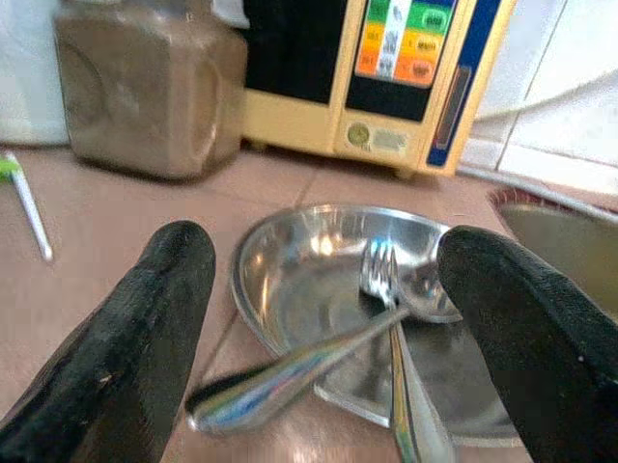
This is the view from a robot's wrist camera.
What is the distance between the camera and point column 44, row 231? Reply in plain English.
The camera sees point column 44, row 231 at a depth of 22.0 centimeters.
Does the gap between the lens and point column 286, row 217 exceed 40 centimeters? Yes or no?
no
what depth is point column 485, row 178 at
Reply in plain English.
The camera sees point column 485, row 178 at a depth of 45.4 centimeters.
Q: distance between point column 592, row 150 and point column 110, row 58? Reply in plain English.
From point column 592, row 150 to point column 110, row 58 it is 54.0 centimeters.
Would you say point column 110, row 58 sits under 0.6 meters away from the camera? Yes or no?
yes
